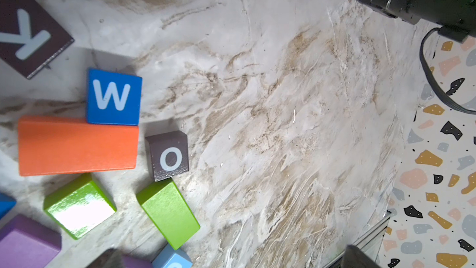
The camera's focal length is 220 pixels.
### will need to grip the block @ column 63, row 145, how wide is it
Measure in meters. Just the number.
0.031

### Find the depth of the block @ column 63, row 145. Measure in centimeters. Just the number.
12.6

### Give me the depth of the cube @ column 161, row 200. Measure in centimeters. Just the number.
17.3

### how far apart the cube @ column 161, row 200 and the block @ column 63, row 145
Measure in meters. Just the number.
0.075

